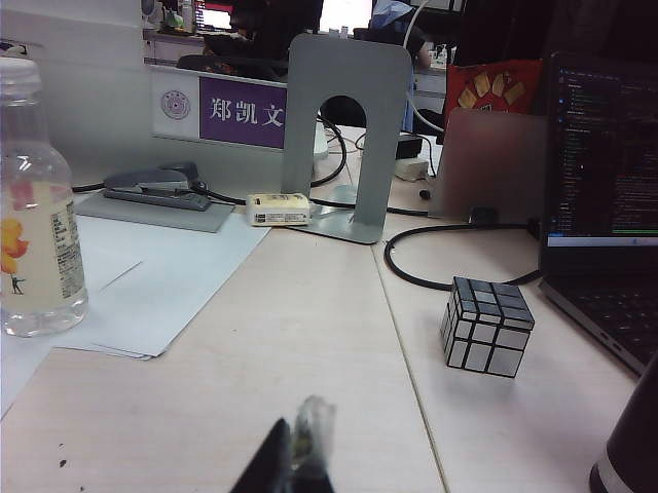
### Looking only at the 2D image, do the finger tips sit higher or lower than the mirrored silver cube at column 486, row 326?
lower

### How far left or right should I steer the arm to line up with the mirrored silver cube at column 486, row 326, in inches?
5.0in to the right

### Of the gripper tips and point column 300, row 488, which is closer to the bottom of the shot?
point column 300, row 488

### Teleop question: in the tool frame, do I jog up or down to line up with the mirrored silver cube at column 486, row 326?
down

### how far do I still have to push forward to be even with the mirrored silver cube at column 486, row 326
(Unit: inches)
8.9in

